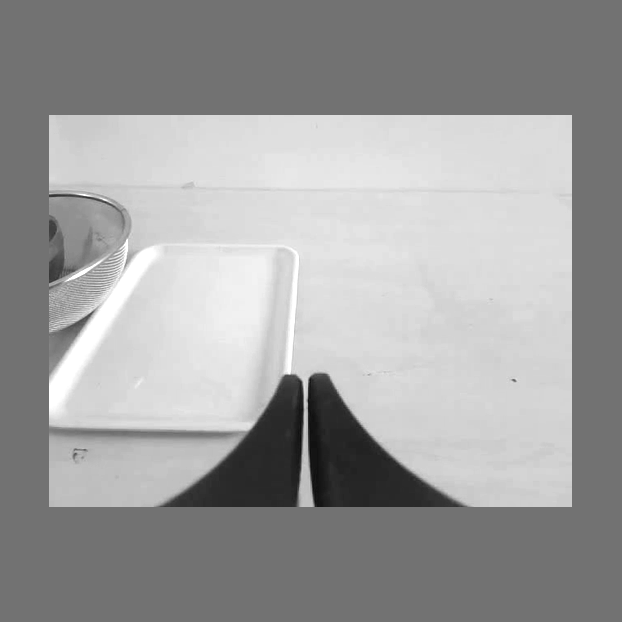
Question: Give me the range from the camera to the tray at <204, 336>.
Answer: It's about 14.9 in away.

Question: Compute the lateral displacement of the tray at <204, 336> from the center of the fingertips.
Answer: From here, 3.7 in left.

